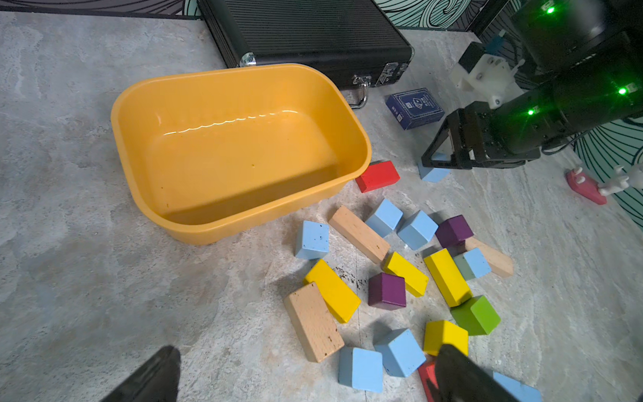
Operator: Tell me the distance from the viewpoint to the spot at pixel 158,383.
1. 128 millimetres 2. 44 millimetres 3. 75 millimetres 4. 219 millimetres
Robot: 3
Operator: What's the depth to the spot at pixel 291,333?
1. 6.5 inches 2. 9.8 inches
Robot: 2
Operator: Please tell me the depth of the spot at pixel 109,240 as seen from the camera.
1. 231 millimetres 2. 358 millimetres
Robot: 1
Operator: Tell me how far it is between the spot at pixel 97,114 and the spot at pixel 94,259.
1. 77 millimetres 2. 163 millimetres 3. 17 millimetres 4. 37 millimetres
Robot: 2
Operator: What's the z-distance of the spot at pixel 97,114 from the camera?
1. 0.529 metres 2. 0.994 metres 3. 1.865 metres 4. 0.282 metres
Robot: 4
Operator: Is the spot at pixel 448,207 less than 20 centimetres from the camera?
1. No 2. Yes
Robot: 1
